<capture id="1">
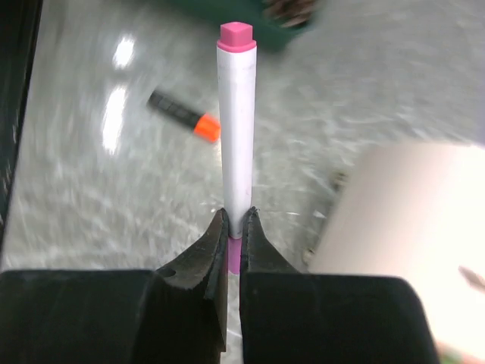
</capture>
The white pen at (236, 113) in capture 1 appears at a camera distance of 104 millimeters.
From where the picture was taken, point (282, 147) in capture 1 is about 439 millimeters away.
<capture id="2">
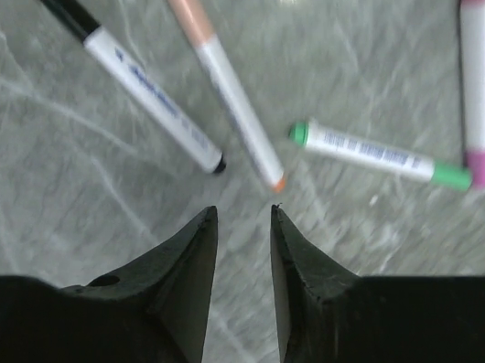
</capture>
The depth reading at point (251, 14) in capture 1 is 359 millimeters.
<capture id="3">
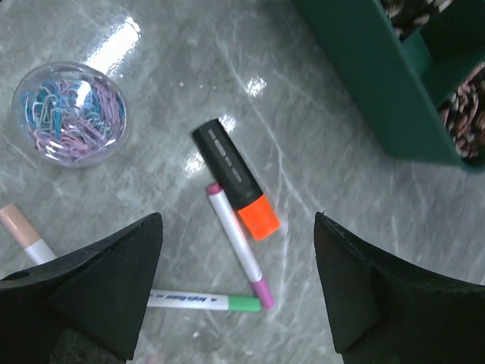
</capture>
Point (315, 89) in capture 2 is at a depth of 191 millimeters.
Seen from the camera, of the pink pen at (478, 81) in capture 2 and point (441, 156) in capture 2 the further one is point (441, 156) in capture 2.
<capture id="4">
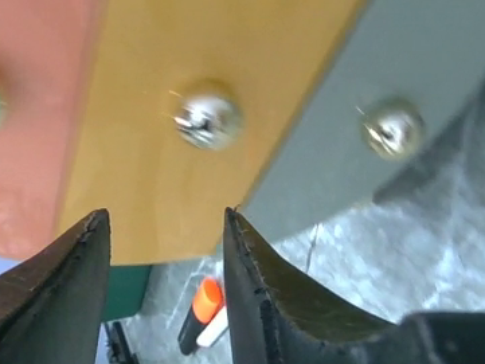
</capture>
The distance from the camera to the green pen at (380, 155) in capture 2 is 208 millimeters.
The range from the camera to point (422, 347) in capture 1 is 29 millimeters.
